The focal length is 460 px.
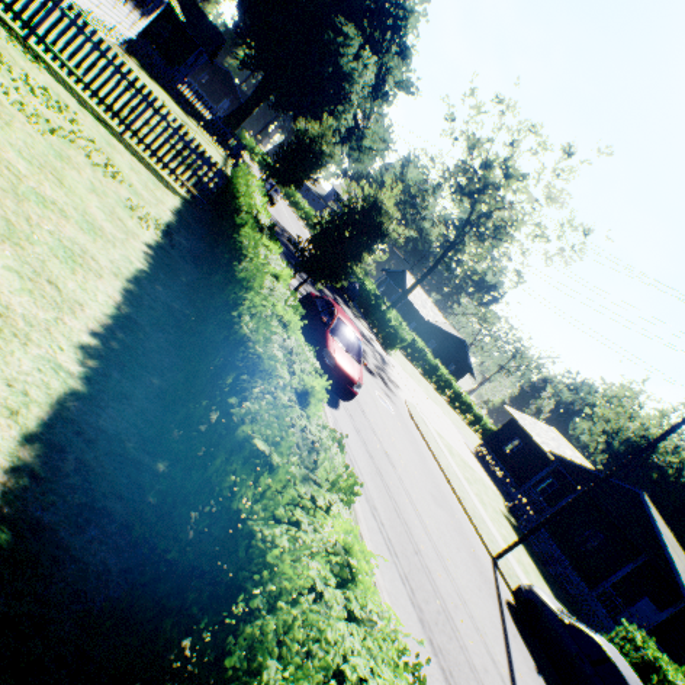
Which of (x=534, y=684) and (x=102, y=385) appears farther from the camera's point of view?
(x=534, y=684)

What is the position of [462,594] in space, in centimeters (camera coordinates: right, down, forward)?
(276, 579, 1047)

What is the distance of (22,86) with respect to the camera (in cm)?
1049

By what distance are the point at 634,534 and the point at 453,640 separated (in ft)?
70.3

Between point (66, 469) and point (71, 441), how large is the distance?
0.35 m

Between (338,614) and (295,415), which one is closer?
(338,614)

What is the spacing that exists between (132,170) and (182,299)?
5.96 meters

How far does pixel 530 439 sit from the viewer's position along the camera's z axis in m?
38.2

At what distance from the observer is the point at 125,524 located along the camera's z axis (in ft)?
13.3

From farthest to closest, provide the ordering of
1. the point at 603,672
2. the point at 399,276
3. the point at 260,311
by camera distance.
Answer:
1. the point at 399,276
2. the point at 603,672
3. the point at 260,311

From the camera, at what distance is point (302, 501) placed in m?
3.51

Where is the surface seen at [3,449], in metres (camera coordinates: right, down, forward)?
(-2.74, 0.87, 3.85)

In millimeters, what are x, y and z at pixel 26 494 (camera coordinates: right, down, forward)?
(-2479, 1198, 3725)

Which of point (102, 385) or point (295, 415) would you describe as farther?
point (102, 385)

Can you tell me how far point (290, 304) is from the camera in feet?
25.5

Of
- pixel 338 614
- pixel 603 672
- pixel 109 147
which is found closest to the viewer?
pixel 338 614

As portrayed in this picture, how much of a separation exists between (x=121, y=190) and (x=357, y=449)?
27.4ft

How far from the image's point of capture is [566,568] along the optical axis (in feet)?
82.9

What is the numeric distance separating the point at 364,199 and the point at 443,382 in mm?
42453

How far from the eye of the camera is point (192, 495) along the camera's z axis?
3.72 meters

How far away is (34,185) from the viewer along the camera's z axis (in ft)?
25.0

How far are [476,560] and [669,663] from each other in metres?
8.09

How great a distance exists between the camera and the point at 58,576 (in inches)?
136
